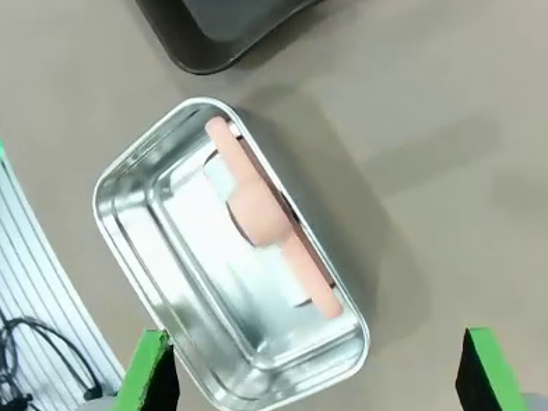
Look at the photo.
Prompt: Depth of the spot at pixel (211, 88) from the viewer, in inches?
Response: 13.3 inches.

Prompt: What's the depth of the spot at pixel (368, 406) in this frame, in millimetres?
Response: 337 millimetres.

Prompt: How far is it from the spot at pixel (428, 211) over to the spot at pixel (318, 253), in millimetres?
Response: 78 millimetres.

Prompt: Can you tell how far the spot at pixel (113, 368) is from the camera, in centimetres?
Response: 62.6 centimetres.

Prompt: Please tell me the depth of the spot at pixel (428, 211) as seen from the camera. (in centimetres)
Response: 29.8 centimetres.

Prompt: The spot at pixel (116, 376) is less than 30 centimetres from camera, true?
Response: No.

